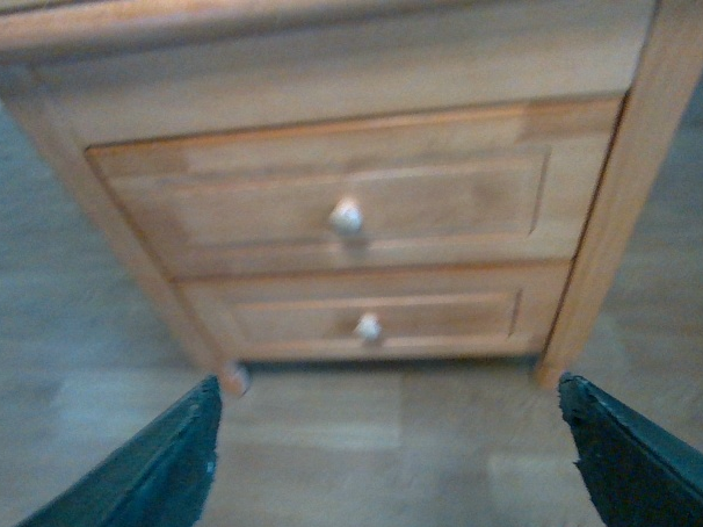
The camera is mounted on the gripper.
> I need to line up with the top drawer near (x=348, y=210). How far sideways in cm?
0.8 cm left
> Given the gripper's current pointing direction, how far ahead of the fingertips is the top drawer near (x=348, y=210) in cm?
25.6 cm
